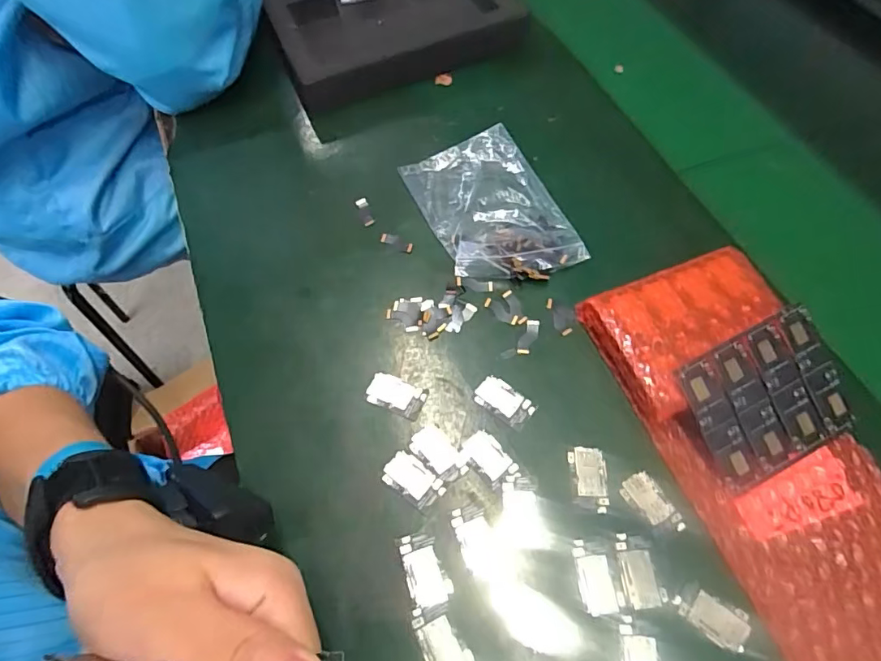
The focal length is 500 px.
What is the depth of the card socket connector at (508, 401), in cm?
32.5
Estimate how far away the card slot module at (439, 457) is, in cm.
31.1
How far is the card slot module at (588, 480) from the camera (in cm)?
30.1
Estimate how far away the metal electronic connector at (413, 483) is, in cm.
30.4
